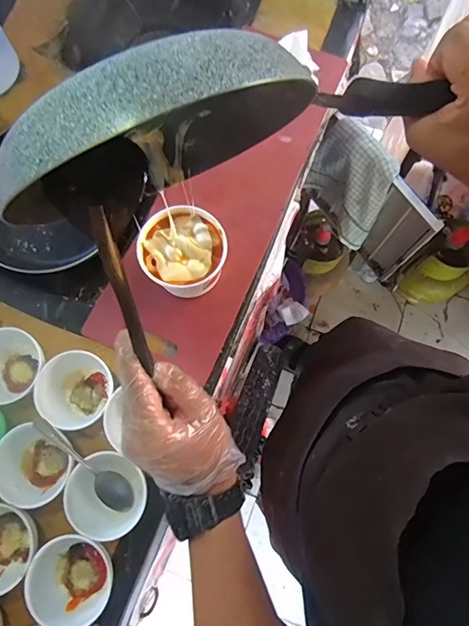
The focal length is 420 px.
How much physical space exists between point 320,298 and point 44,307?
1.047m

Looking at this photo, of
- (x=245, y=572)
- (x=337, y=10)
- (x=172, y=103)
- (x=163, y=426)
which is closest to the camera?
(x=172, y=103)

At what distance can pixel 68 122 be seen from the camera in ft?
0.684

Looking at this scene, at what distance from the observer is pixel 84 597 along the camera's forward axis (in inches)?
19.12

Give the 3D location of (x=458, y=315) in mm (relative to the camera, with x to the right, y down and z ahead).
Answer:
(776, 8, 1461)

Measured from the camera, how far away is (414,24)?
70.13 inches

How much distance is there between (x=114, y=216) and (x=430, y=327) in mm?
1404

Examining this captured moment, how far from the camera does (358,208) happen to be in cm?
97.3

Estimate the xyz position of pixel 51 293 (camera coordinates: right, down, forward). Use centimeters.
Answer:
(-25.7, -2.8, 59.2)

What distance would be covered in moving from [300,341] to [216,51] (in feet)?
4.192

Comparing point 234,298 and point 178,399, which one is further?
point 234,298

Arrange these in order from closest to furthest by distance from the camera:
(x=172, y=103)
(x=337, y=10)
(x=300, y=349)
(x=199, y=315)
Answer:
(x=172, y=103) → (x=199, y=315) → (x=337, y=10) → (x=300, y=349)

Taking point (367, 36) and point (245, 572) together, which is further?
point (367, 36)

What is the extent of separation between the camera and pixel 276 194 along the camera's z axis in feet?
2.031

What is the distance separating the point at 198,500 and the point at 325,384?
0.302 m

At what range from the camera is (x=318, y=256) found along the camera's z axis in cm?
125.9

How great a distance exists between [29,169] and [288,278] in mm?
1113

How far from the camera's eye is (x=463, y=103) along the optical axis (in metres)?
0.287

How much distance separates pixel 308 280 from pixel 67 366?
0.985 m

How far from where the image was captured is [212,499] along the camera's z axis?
0.372 metres

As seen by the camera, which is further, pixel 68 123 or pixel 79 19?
pixel 79 19

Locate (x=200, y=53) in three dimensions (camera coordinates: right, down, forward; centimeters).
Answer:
(-1.7, -13.0, 21.1)

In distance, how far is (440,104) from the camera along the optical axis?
0.297 metres
